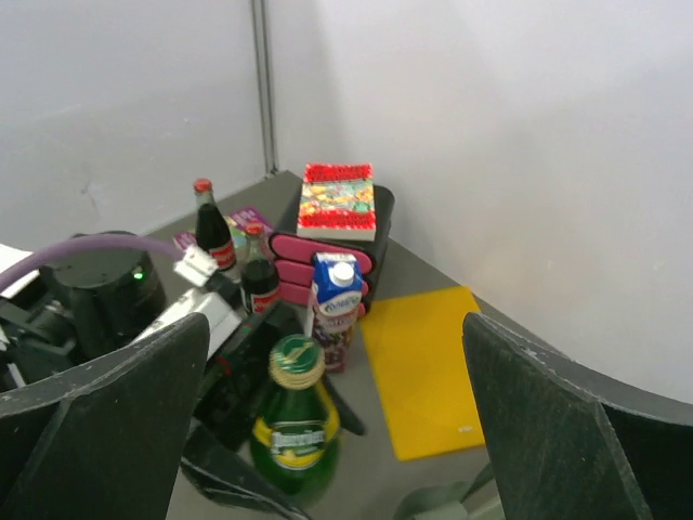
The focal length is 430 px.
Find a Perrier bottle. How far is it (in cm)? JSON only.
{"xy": [295, 441], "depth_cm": 26.5}
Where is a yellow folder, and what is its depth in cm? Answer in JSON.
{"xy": [413, 333], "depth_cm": 81.3}
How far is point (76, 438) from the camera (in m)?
0.07
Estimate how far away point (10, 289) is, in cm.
32.9
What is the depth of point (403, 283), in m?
0.91
